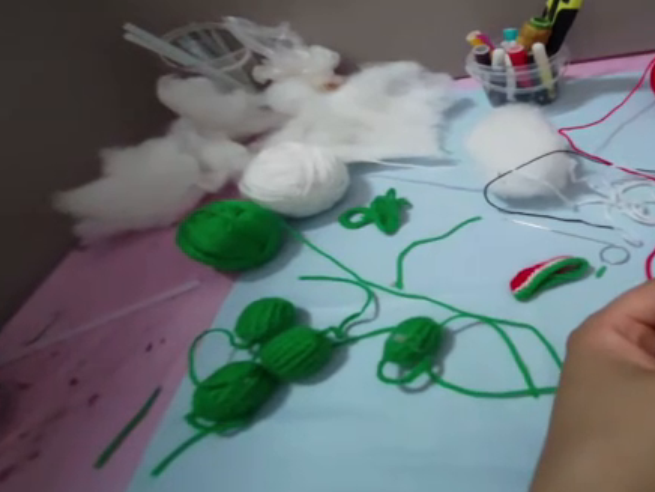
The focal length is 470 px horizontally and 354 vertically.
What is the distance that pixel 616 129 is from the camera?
1.151 feet

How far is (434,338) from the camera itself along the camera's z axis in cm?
27.7

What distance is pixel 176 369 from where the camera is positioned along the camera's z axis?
0.354 metres

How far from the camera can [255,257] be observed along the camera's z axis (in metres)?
0.377

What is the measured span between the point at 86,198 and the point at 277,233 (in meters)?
0.168

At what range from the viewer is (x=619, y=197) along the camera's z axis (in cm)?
29.5

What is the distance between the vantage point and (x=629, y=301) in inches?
6.76

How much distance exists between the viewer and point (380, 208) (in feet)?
1.227

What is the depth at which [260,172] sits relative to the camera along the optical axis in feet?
1.251

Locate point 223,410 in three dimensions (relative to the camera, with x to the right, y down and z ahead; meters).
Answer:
(-0.044, 0.106, 0.299)

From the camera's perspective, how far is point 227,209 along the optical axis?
37.0 centimetres

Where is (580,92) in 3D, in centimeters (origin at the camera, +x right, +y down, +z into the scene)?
(24.7, -20.2, 40.4)

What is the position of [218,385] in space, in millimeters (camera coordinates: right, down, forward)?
(-48, 91, 302)

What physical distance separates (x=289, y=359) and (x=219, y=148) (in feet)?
0.860

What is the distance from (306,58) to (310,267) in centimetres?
27.5

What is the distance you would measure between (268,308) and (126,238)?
210 millimetres

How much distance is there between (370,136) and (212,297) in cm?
20.5
